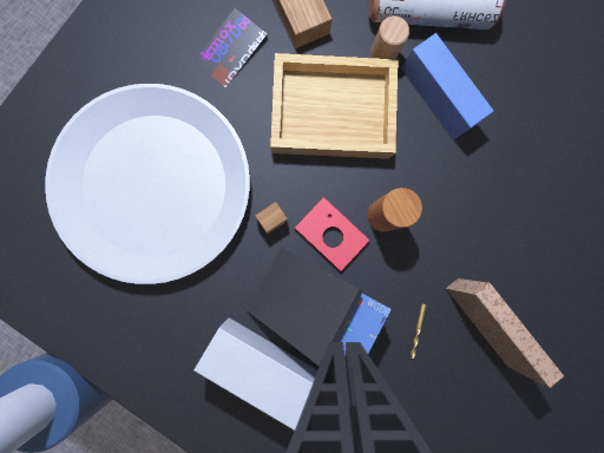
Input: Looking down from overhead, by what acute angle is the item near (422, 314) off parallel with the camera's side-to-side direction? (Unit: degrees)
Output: ~76°
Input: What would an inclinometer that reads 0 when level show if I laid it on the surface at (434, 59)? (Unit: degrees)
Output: ~0°
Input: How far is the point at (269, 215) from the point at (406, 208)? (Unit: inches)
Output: ~5 inches
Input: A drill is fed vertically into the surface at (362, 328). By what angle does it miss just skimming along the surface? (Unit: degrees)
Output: ~90°
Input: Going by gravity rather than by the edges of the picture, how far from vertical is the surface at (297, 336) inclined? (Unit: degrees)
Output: ~44°
